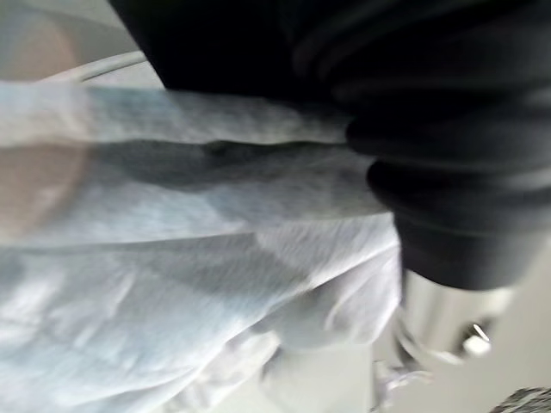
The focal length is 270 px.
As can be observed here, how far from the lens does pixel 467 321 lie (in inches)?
4.02

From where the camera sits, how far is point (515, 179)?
6.5 cm

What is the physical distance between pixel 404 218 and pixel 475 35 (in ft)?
0.171

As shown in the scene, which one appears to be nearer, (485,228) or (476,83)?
(476,83)

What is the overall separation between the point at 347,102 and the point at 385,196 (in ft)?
0.102

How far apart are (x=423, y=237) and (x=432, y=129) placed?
4.0 cm

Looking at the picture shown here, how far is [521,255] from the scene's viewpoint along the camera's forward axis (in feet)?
0.266

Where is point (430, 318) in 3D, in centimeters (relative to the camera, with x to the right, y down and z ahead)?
(5.8, 3.8, 10.5)

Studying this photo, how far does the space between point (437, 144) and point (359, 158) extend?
46 millimetres

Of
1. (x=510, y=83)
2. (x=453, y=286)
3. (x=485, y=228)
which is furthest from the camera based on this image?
(x=453, y=286)

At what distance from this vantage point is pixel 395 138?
0.230 ft

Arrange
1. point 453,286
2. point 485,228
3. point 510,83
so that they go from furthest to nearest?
1. point 453,286
2. point 485,228
3. point 510,83

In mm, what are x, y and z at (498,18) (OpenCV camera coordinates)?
(36, -34, 44)

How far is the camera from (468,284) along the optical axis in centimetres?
9.3

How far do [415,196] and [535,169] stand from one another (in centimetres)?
2.6

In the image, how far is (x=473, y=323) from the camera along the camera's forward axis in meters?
0.102

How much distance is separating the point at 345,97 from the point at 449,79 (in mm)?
29

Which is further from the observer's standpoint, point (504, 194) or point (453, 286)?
point (453, 286)

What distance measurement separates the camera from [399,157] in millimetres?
72

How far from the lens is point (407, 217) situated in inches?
3.44

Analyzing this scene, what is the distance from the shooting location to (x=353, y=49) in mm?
61

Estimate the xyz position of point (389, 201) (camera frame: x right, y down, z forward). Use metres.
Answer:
(0.034, -0.006, 0.086)

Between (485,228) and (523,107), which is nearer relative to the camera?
(523,107)
